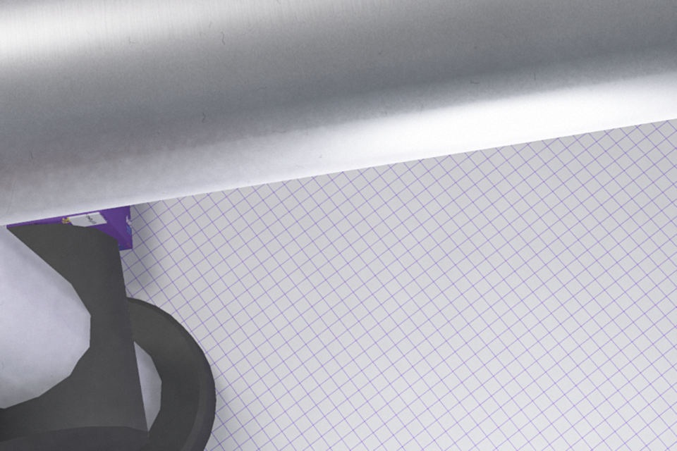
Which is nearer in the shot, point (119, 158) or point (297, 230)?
point (119, 158)

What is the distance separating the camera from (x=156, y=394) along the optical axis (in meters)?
0.77

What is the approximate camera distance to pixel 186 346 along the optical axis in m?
0.79

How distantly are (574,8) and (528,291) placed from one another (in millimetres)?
443

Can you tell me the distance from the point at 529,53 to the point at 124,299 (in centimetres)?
36.0

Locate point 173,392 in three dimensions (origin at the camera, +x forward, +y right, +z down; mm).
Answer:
(777, -105, 106)

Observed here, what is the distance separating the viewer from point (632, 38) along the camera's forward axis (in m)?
0.39

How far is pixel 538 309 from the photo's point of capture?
80.3 centimetres

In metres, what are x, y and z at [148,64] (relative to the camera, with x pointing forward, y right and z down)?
(0.376, -0.058, -0.049)

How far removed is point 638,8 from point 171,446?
1.566 ft

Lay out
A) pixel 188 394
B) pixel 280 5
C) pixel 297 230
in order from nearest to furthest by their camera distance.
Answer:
pixel 280 5, pixel 188 394, pixel 297 230

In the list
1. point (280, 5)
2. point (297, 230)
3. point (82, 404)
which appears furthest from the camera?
point (297, 230)

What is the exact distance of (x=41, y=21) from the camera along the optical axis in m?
0.38

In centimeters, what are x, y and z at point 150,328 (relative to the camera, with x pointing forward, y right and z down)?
(79.4, -12.2, 6.7)

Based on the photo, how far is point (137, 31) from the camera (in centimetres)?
37.7

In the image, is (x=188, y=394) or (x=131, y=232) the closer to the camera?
(x=188, y=394)

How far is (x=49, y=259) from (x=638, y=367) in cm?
37.7

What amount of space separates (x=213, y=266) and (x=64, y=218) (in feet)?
0.36

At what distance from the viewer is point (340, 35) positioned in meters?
0.38

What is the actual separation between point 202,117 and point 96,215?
1.388ft

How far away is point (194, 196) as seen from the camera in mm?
861

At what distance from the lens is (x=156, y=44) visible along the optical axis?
0.38 meters
